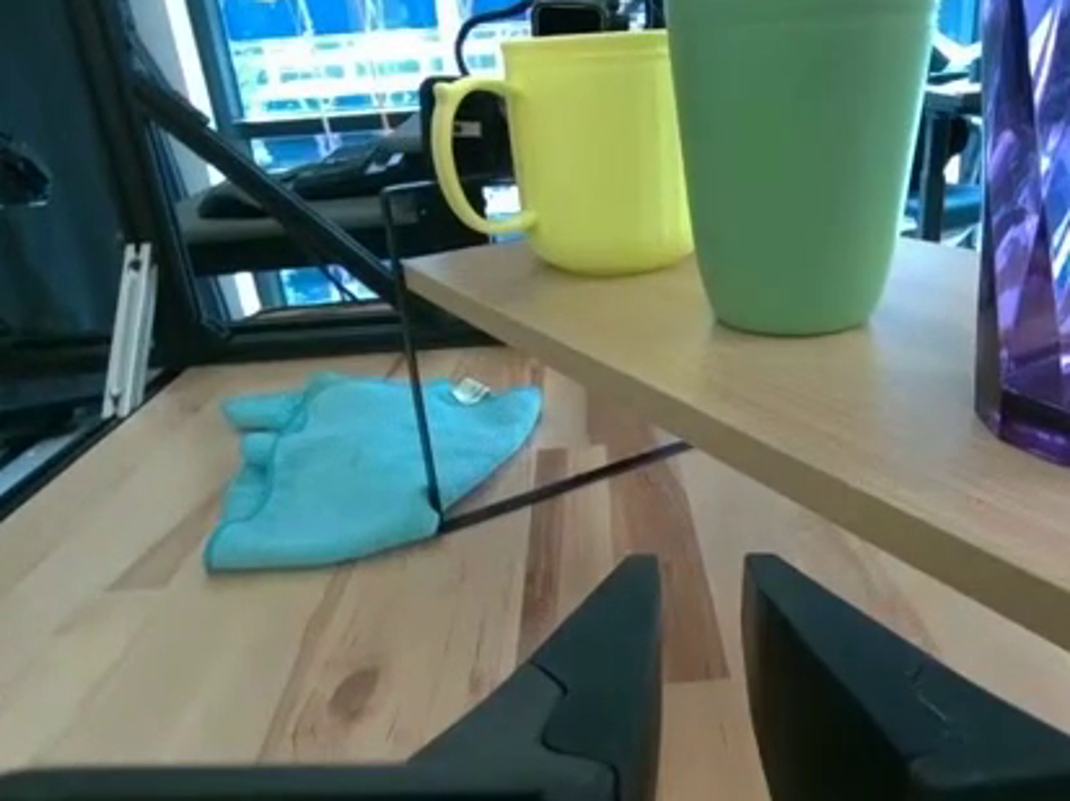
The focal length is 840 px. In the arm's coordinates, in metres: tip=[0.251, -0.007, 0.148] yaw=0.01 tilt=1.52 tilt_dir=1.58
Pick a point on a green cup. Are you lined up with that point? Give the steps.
Green cup: pixel (801, 50)
Spot straight below the gripper: below the image
Error right in the image ≈ 0.039 m
Error up in the image ≈ 0.159 m
Image right, in the arm's axes = (cos(yaw), sin(yaw)) = (cos(0.01), sin(0.01)) = (1.000, 0.010)
Image up, in the arm's axes = (-sin(yaw), cos(yaw)) = (-0.010, 1.000)
Move = error right · image right + error up · image up = 0.039 · (1.000, 0.010) + 0.159 · (-0.010, 1.000) = (0.037, 0.159) m
Goal = tip + move = (0.251, -0.007) + (0.037, 0.159) = (0.288, 0.152) m
Distance to move = √(0.037² + 0.159²) = 0.163 m
Lined up (within 0.02 m)? 0.163 ≥ 0.02, so no
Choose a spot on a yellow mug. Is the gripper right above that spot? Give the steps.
Yellow mug: pixel (581, 89)
Spot straight below the gripper: below the image
Error right in the image ≈ -0.027 m
Error up in the image ≈ 0.253 m
Image right, in the arm's axes = (cos(yaw), sin(yaw)) = (cos(0.01), sin(0.01)) = (1.000, 0.010)
Image up, in the arm's axes = (-sin(yaw), cos(yaw)) = (-0.010, 1.000)
Move = error right · image right + error up · image up = -0.027 · (1.000, 0.010) + 0.253 · (-0.010, 1.000) = (-0.030, 0.253) m
Goal = tip + move = (0.251, -0.007) + (-0.030, 0.253) = (0.221, 0.246) m
Distance to move = √((-0.030)² + 0.253²) = 0.255 m
Lined up (within 0.02 m)? 0.255 ≥ 0.02, so no
